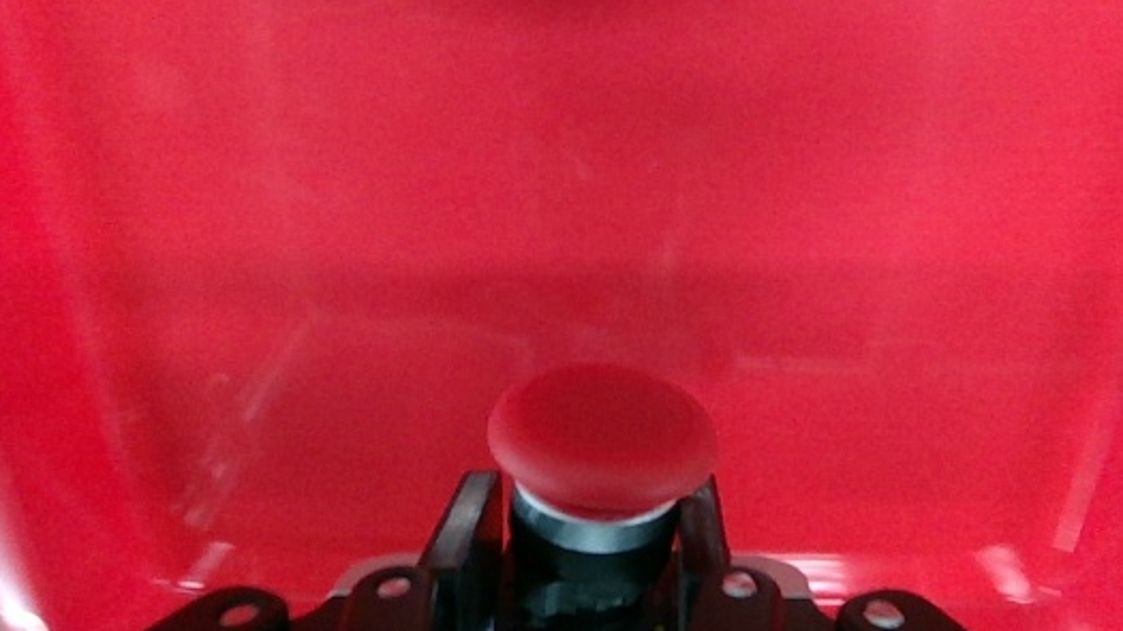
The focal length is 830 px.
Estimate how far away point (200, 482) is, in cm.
24.2
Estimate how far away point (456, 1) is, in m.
0.188
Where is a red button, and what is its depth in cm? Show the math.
Position in the image: (604, 441)
Endpoints: (490, 441), (715, 441)
Apparent size = 715 - 490 = 225 px
Physical size ≈ 3.8 cm
Depth = focal length * physical size / apparent size = 830 * 3.8 / 225 = 14.0 cm
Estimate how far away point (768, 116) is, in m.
0.200
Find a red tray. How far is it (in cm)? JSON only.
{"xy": [856, 90], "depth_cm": 19.8}
